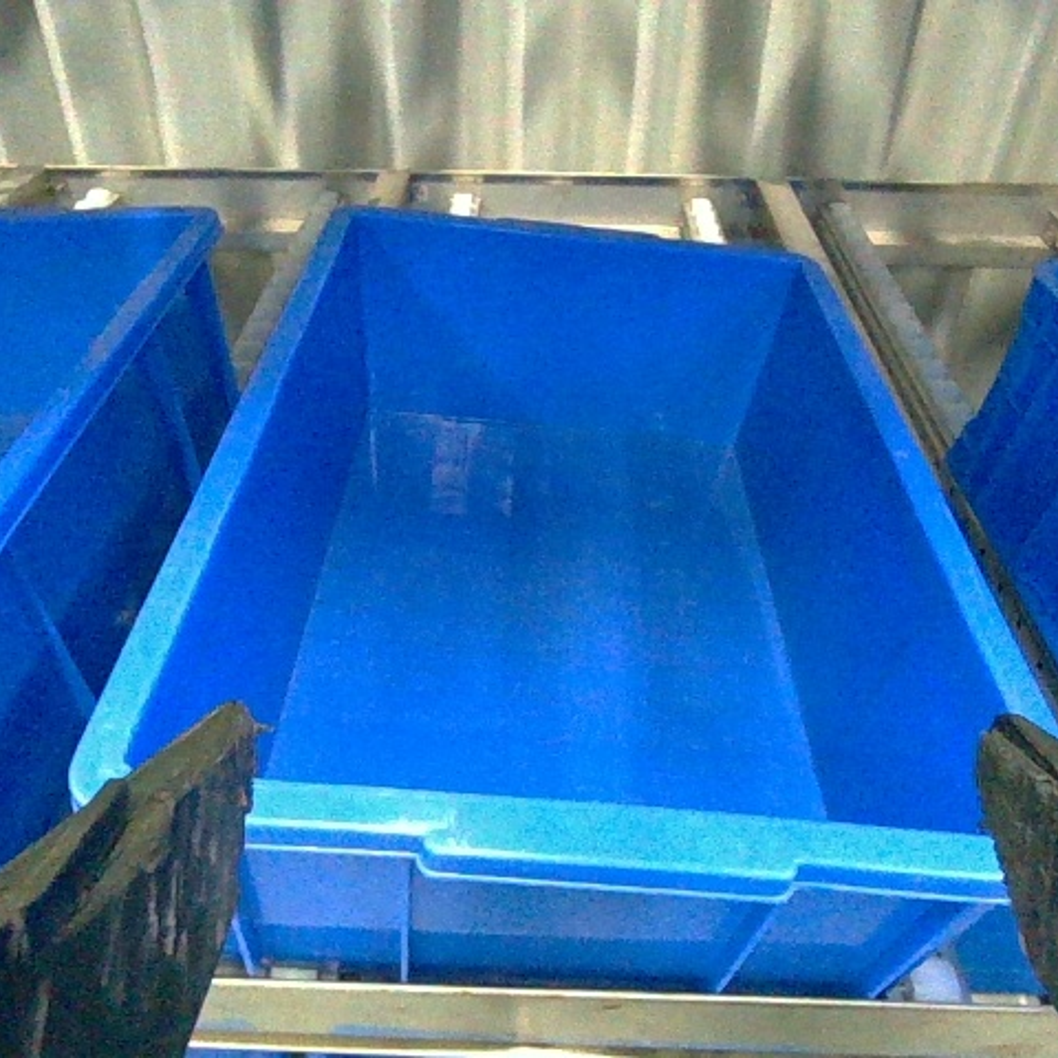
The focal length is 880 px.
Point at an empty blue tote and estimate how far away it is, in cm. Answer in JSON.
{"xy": [549, 827], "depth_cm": 27.7}
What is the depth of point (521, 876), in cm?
27.5
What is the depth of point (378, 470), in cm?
68.3
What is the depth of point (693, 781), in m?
0.49
